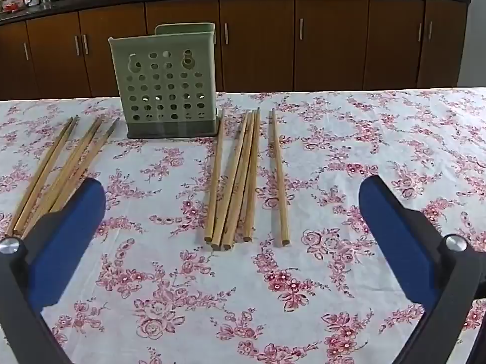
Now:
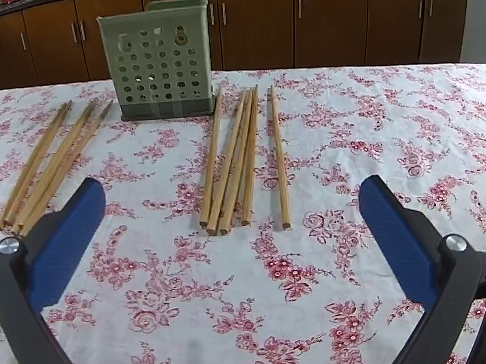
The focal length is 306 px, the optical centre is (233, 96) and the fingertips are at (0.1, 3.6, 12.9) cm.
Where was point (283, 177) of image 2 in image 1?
[283, 197]
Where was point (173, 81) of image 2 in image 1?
[179, 102]
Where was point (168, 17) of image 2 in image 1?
[177, 41]
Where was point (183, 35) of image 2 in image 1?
[190, 58]
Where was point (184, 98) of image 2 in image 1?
[189, 118]
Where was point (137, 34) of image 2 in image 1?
[146, 55]
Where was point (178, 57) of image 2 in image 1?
[185, 79]
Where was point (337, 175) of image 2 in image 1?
[334, 196]
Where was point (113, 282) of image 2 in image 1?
[121, 291]
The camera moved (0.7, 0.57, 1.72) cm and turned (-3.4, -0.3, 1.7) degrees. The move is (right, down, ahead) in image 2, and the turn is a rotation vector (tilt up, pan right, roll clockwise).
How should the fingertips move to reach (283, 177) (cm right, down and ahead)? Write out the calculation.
Match in image 1: (283, 197)
Lens distortion: small
With the camera's turn undone = (283, 197) rotated by (3.4, 0.3, -1.7) degrees = (286, 176)
Disparity in x = 286 − 283 = 3 px, too small to triangulate
Depth by eye ≈ 27.3 cm
Right of the camera ≈ 4.6 cm
Down from the camera ≈ 7.5 cm
Offset = (right, down, depth) − fingertips = (4.6, 7.5, 27.3) − (0.1, 3.6, 12.9) = (4.5, 3.9, 14.4) cm
Between the fingers? no
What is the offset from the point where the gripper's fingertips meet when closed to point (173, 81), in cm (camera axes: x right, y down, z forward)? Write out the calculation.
Match in image 1: (179, 102)
Lens distortion: small
With the camera's turn undone = (179, 102) rotated by (3.4, 0.3, -1.7) degrees = (181, 85)
Disparity in x = 181 − 173 = 8 px, too small to triangulate
Depth by eye ≈ 37.6 cm
Right of the camera = (x − centre x) × depth ÷ focal length = (173 − 233) × 37.6 ÷ 306 = -7.4 cm
Down from the camera = (y − centre y) × depth ÷ focal length = (81 − 96) × 37.6 ÷ 306 = -1.8 cm
Offset = (right, down, depth) − fingertips = (-7.4, -1.8, 37.6) − (0.1, 3.6, 12.9) = (-7.5, -5.4, 24.7) cm
Between the fingers? no
